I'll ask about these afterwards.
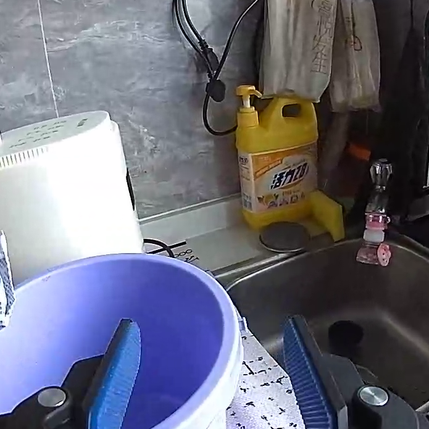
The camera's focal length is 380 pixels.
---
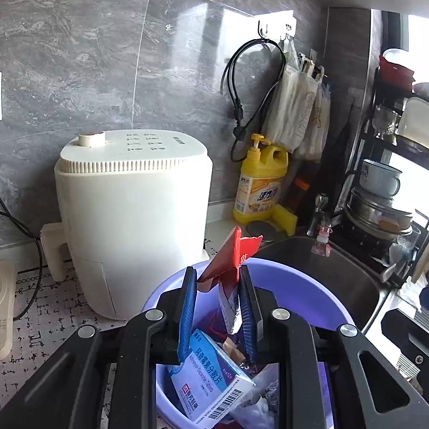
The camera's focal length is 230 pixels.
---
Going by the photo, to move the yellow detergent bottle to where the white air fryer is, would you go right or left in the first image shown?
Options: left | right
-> left
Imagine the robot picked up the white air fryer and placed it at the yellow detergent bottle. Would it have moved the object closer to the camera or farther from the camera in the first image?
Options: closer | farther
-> farther
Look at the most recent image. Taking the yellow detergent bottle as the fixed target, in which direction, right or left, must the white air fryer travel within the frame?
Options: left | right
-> right
